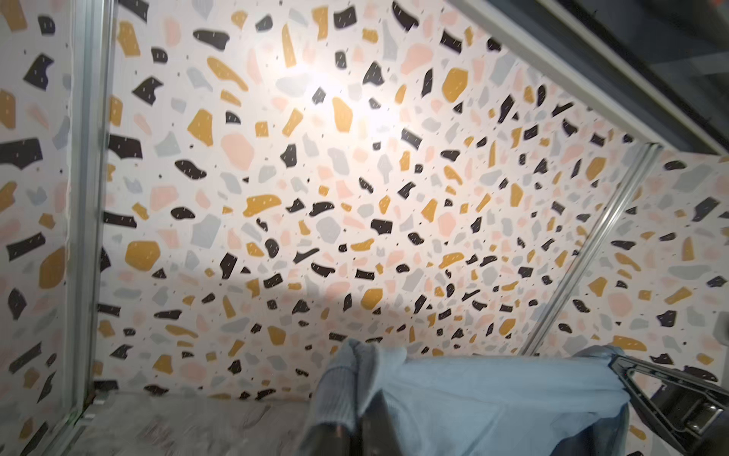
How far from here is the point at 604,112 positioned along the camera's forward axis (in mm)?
625

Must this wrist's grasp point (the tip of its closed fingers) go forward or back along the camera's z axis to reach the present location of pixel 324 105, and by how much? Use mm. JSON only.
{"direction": "forward", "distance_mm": 389}

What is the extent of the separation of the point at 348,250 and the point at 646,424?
1.611 feet

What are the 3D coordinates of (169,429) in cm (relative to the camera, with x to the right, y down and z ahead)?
(-39.8, 37.3, 53.4)

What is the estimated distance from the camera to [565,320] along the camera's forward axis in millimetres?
816

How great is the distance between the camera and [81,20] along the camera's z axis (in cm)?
34.1

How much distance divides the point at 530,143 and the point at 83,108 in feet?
2.828

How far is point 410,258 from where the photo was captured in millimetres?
660

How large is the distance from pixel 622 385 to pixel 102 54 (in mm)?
745

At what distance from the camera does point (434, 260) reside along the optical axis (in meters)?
0.682

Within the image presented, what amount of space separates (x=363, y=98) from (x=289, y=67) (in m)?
0.142

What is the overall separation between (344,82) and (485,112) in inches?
12.74

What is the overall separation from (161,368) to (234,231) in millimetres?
361

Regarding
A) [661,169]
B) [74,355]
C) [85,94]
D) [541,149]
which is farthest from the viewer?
[661,169]

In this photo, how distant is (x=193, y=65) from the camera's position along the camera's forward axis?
41.0cm

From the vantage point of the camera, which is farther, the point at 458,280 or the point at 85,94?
the point at 458,280

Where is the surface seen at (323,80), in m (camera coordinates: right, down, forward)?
(-0.066, -0.270, 0.468)

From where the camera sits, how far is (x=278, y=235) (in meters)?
0.549

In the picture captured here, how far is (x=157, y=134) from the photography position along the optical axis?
0.430m

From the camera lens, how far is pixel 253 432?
588 millimetres

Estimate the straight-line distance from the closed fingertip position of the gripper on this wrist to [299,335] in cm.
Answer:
60.9

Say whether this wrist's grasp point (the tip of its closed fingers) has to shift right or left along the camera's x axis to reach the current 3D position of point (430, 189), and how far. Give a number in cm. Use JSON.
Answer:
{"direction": "right", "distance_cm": 16.9}

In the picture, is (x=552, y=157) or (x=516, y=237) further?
(x=516, y=237)

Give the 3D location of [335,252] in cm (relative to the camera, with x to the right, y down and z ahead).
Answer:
(-5.8, 3.1, 59.9)

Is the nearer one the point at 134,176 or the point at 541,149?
the point at 134,176

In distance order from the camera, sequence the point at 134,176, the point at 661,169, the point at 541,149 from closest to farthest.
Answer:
the point at 134,176, the point at 541,149, the point at 661,169

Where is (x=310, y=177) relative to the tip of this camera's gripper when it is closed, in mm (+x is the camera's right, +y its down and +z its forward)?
(-100, -167, 429)
